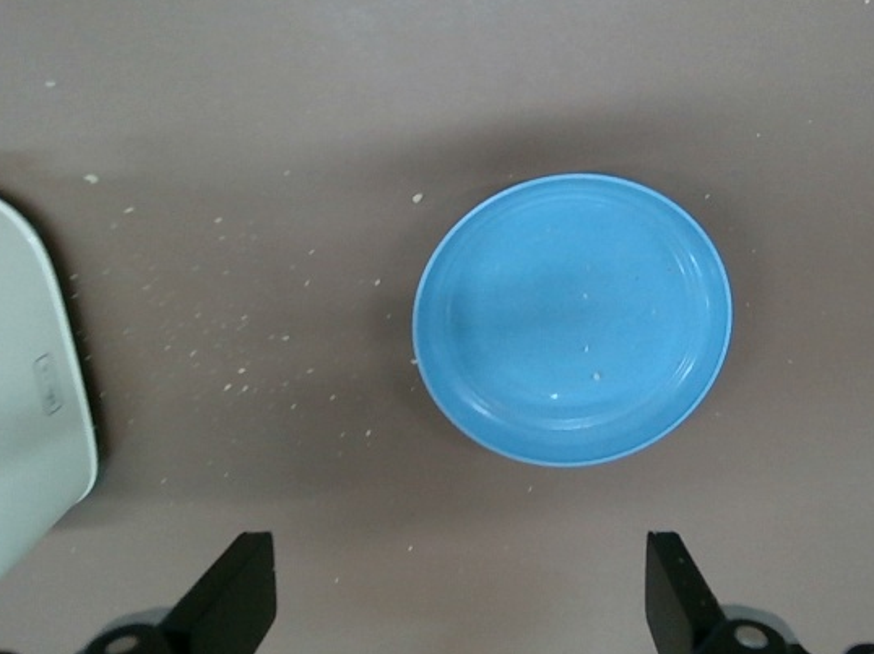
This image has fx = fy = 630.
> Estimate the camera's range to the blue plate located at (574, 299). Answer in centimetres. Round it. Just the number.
41
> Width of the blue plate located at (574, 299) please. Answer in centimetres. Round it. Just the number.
20
